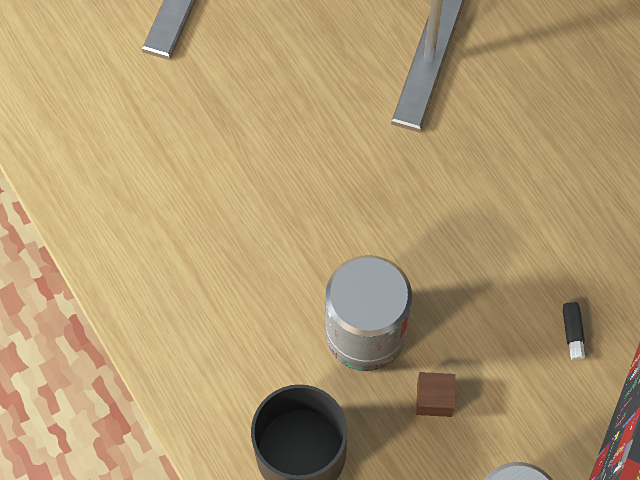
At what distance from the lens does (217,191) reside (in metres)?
1.239

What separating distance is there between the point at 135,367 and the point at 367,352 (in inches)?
8.70

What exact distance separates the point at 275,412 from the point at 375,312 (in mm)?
138

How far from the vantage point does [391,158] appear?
1251 mm

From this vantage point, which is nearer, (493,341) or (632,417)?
(632,417)

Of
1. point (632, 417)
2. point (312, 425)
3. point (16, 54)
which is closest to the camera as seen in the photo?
point (632, 417)

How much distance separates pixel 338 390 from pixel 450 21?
403 millimetres

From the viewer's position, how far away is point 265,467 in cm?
106.5

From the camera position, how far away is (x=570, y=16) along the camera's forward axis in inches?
51.68

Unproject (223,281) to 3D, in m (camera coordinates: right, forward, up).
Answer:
(-0.091, 1.203, -0.039)

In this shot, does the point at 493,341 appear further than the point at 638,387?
Yes

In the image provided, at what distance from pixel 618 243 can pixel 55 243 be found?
1.770ft

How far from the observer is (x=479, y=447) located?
3.739ft

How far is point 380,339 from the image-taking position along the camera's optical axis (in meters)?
1.081

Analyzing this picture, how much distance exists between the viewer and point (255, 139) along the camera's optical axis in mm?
1261

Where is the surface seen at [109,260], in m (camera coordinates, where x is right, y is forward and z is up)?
(-0.201, 1.212, -0.020)

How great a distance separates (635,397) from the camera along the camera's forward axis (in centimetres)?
103.2

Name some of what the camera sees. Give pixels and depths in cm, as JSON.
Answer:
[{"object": "plug", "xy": [574, 329], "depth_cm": 116.8}, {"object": "block", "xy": [435, 394], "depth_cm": 112.8}]
